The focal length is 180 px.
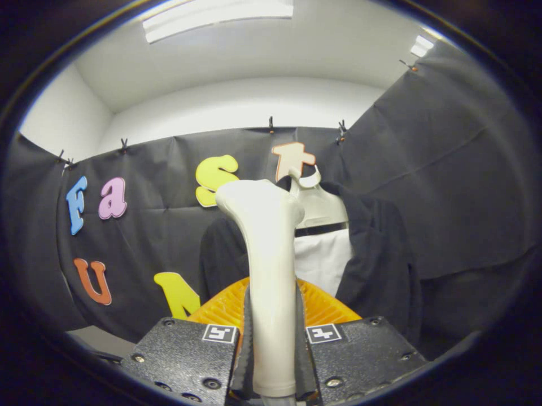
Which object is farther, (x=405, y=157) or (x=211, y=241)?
(x=405, y=157)

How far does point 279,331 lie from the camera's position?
0.081 m

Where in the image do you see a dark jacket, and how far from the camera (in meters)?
(378, 265), 0.232 meters

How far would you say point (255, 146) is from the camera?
80.9cm

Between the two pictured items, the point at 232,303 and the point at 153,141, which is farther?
the point at 153,141

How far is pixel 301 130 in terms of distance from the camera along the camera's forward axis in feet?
2.873

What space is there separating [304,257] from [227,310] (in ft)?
0.655

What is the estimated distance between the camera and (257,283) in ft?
0.354

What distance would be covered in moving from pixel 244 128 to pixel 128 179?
66.4 cm

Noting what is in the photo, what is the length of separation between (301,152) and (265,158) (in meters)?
0.169

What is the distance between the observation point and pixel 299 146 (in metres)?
0.812

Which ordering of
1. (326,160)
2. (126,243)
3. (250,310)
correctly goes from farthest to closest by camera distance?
(326,160) → (126,243) → (250,310)

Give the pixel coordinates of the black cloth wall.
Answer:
[446, 169]

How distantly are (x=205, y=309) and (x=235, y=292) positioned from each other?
0.028 m

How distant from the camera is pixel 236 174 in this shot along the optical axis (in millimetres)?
756

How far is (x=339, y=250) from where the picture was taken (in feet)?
0.883

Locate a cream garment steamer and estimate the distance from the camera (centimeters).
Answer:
(268, 254), 11.9 centimeters

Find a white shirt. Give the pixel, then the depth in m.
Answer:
(324, 262), 0.263 m

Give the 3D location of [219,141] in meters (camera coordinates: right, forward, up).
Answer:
(-0.248, 0.797, 0.338)

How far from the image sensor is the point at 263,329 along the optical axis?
83 millimetres

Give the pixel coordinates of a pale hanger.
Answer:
(317, 206)

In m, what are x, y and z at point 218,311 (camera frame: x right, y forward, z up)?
(-0.031, 0.083, -0.071)
